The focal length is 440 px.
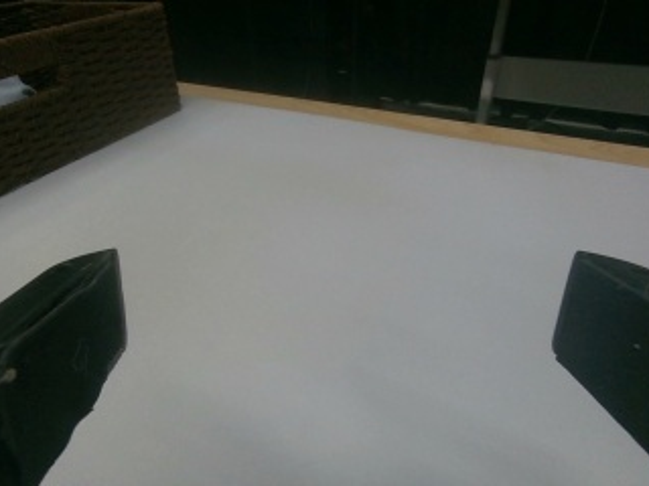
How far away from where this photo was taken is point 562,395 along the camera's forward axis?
20.9 cm

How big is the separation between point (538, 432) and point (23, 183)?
43.6 cm

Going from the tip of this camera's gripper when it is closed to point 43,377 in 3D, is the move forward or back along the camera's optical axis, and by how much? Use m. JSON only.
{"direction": "back", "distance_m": 0.051}

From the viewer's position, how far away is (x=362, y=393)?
0.691ft

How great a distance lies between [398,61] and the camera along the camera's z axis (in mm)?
2038

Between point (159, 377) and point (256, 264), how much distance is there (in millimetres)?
98

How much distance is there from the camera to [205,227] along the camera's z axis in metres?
0.326

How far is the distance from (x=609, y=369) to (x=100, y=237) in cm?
32.2

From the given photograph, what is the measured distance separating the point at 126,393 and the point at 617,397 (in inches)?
8.02

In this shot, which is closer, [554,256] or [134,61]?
[554,256]

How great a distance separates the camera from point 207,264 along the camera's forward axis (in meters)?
0.291

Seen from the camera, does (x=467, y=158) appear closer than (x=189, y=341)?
No

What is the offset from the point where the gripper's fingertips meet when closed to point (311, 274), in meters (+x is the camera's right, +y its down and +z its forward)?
(-0.010, 0.014, 0.169)

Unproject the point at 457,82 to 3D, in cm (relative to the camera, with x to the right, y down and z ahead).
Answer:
(60.5, -74.1, 206.5)

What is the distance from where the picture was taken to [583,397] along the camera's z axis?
0.208 metres

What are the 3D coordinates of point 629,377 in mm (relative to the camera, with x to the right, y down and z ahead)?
(50, 22, 76)

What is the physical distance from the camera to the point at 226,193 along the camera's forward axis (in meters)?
0.367

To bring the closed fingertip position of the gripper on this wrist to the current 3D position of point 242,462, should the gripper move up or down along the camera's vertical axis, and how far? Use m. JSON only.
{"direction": "down", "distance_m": 0.086}

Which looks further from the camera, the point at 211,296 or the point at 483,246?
the point at 483,246

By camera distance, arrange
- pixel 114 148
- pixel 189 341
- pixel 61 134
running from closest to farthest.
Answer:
1. pixel 189 341
2. pixel 61 134
3. pixel 114 148

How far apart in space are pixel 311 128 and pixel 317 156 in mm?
71

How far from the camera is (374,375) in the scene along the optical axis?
0.219 meters

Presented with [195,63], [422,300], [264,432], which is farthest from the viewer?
[195,63]

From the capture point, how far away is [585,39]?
162.5 centimetres

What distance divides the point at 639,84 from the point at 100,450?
1791mm

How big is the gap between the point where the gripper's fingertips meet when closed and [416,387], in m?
0.126

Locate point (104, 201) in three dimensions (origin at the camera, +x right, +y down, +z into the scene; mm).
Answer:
(-187, -35, 361)
